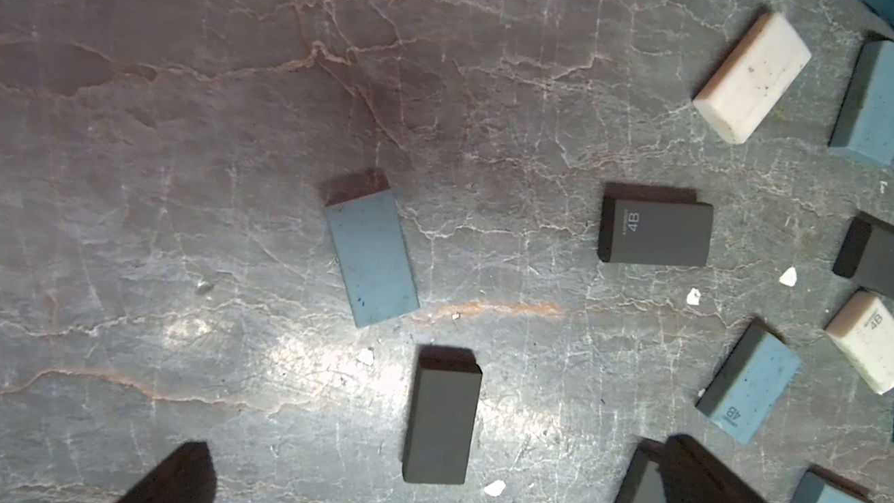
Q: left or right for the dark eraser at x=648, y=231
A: right
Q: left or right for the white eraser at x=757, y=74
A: right
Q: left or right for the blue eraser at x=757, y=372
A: right
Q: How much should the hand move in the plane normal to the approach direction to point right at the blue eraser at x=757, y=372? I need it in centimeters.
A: 14.0cm right, then 6.5cm down
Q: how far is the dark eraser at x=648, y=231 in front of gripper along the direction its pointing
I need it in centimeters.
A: 9.7cm
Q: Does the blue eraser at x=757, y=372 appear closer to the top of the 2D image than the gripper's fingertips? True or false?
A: true
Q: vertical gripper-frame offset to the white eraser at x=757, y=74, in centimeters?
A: 4.8cm up
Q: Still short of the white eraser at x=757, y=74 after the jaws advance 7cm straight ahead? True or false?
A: true
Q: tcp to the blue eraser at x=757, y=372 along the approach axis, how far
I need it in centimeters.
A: 8.5cm
